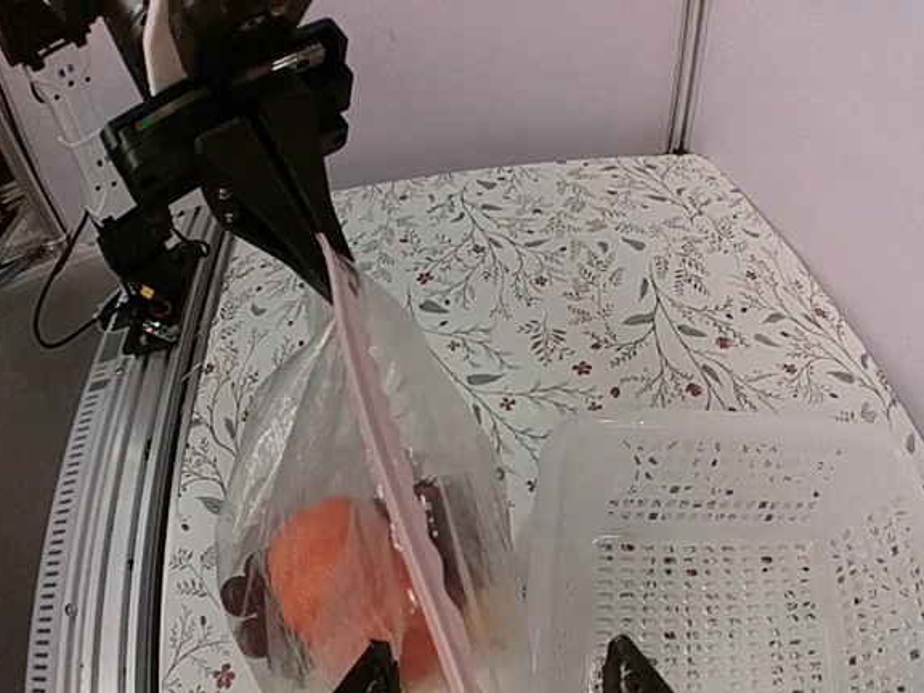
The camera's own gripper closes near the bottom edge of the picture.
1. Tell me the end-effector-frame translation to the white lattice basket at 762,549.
right 20.9 cm, down 19.0 cm, forward 22.1 cm
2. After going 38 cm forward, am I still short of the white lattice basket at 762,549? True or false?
false
